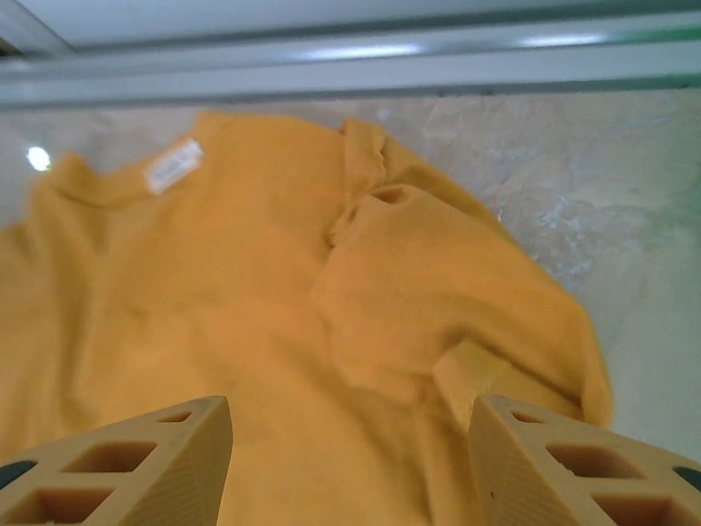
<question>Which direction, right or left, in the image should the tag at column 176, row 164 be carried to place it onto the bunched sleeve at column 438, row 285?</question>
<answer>right</answer>
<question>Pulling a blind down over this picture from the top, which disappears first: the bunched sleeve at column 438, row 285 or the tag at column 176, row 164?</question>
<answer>the tag</answer>
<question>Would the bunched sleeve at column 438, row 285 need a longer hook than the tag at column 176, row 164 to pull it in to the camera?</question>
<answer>no</answer>
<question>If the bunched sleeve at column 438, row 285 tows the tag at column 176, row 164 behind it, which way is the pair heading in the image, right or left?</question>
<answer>right</answer>
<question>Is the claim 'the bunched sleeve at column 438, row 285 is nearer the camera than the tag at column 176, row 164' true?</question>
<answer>yes</answer>
